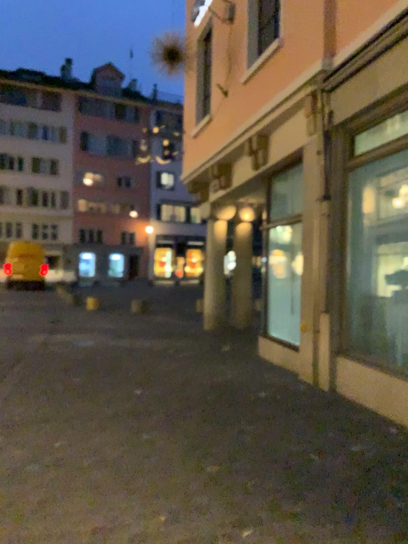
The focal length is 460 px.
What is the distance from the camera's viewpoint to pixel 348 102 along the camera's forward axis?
15.0ft

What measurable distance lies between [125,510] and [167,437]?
1096 mm

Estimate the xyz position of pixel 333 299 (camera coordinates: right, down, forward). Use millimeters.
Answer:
(1399, 360, 4930)

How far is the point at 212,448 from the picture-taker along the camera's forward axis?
3.38 metres

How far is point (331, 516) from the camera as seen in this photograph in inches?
96.0

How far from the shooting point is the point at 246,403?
14.8ft

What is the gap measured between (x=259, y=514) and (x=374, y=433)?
157cm

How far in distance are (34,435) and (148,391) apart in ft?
5.04

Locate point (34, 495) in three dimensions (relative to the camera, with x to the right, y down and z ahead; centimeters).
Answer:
(-100, 135, 271)

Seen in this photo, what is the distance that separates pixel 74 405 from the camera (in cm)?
445

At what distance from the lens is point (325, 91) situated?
196 inches

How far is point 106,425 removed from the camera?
3895 mm

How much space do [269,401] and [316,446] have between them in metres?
1.20

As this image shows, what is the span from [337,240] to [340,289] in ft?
1.72

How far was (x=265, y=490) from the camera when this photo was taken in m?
2.72

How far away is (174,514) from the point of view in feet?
8.08

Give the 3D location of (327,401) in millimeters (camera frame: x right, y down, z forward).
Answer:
(1234, 1348, 4570)

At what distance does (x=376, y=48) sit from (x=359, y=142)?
0.94 metres
